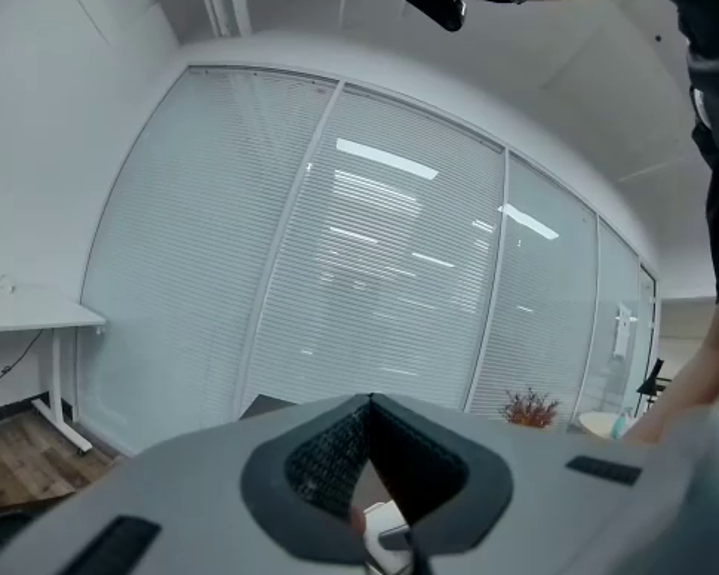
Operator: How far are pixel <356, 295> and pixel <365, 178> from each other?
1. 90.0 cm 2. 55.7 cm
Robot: 2
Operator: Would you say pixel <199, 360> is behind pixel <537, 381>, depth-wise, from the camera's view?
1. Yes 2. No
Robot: 2
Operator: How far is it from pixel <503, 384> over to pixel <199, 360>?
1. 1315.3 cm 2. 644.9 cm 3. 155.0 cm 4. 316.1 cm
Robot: 3
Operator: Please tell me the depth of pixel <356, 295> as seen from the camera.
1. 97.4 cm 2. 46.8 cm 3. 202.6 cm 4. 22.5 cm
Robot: 1
